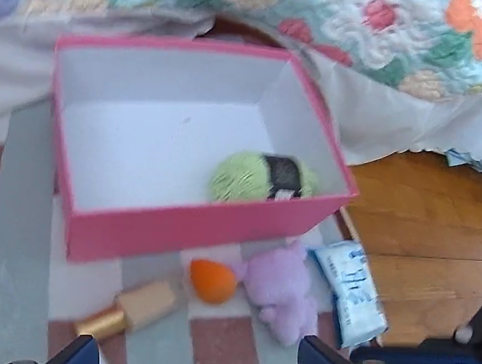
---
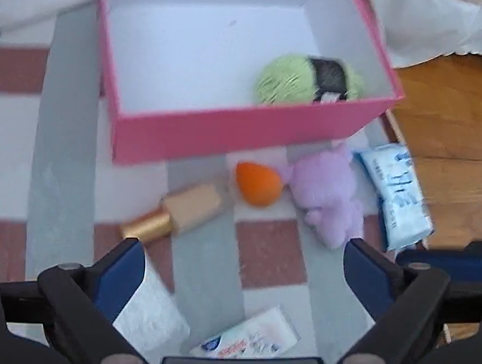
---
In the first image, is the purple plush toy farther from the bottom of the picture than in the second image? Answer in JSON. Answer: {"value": "no"}
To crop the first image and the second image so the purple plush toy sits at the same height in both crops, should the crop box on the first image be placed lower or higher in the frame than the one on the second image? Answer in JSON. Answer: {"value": "lower"}
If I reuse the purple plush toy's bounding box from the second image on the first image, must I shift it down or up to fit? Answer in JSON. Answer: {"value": "down"}
